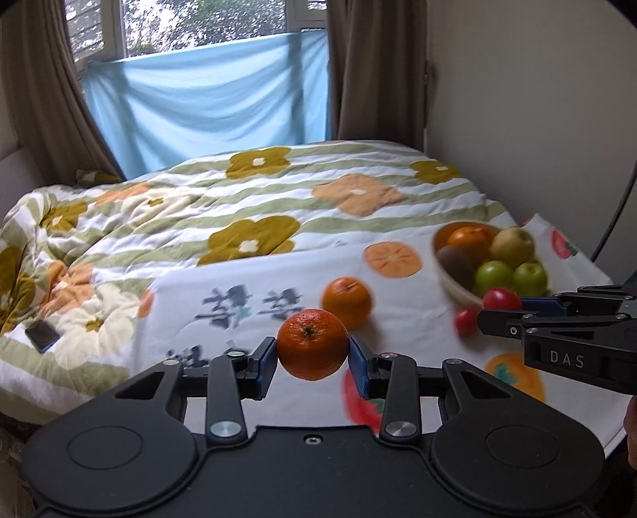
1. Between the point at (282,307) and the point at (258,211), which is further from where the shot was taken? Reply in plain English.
In this photo, of the point at (258,211) and the point at (282,307), the more distant one is the point at (258,211).
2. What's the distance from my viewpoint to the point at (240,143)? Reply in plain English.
The point at (240,143) sits 58 inches from the camera.
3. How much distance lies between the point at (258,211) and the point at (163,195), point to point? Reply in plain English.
The straight-line distance between the point at (258,211) and the point at (163,195) is 17 inches.
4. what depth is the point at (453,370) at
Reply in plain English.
Relative to the camera, the point at (453,370) sits at a depth of 4 inches.
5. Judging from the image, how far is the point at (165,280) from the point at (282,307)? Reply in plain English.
A string stretched from the point at (165,280) to the point at (282,307) would measure 7 inches.
